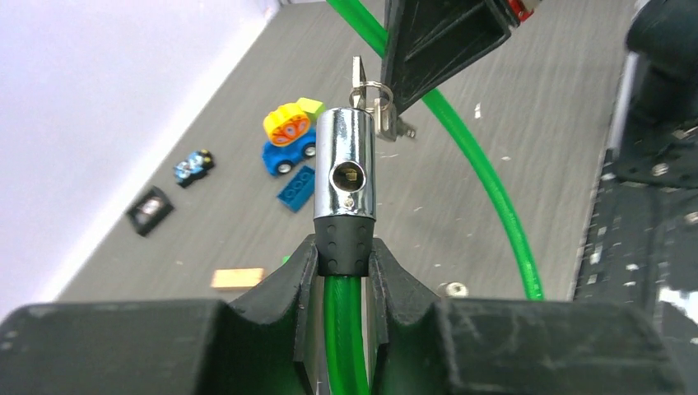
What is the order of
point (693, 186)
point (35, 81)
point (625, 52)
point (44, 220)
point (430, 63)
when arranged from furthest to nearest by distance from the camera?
point (44, 220)
point (35, 81)
point (625, 52)
point (693, 186)
point (430, 63)

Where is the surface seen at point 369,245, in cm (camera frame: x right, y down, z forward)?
(0.7, 1.6, 12.2)

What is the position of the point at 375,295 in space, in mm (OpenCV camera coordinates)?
(6, 22, 82)

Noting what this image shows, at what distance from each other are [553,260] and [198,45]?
751 mm

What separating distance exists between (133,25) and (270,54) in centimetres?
25.2

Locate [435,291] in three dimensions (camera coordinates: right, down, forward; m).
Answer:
(0.093, 0.099, 0.378)

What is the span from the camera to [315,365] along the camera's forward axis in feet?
0.292

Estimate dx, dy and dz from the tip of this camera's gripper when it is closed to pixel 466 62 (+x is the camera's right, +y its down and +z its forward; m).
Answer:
(0.069, -0.095, 0.048)

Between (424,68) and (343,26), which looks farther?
(343,26)

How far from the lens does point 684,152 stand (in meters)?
0.354

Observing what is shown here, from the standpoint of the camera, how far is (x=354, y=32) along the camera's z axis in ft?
2.258

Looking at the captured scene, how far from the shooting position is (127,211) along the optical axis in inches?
24.67

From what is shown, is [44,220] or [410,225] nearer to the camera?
[410,225]

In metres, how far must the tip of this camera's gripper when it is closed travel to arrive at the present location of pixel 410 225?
0.292

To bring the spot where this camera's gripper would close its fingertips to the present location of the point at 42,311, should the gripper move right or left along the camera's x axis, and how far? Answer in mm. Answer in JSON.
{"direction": "left", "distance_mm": 26}

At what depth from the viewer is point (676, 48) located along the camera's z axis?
0.297 m

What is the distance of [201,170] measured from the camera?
23.94 inches

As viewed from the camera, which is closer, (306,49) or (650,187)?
(650,187)

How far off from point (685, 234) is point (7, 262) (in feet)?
2.869

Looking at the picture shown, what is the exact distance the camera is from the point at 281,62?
725mm

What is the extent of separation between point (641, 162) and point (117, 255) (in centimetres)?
74.2

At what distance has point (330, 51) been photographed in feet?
2.244

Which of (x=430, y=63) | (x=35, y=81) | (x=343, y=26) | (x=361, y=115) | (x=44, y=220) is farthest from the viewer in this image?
(x=343, y=26)

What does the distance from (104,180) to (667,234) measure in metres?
0.808

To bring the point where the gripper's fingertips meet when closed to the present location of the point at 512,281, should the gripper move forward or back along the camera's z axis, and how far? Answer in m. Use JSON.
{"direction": "forward", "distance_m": 0.208}

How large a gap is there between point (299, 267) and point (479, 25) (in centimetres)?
16.3

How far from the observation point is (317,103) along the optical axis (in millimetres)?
577
